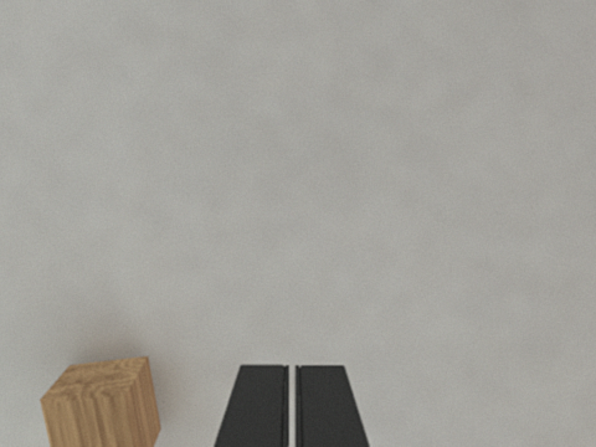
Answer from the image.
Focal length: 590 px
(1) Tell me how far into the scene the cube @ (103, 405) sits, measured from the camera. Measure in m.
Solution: Approx. 0.185 meters
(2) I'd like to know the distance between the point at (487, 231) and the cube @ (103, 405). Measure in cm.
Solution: Approx. 13.9 centimeters
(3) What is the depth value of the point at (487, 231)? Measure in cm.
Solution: Approx. 20.5 centimeters
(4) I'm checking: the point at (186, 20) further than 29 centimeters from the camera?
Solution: No
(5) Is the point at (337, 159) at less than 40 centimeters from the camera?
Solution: Yes
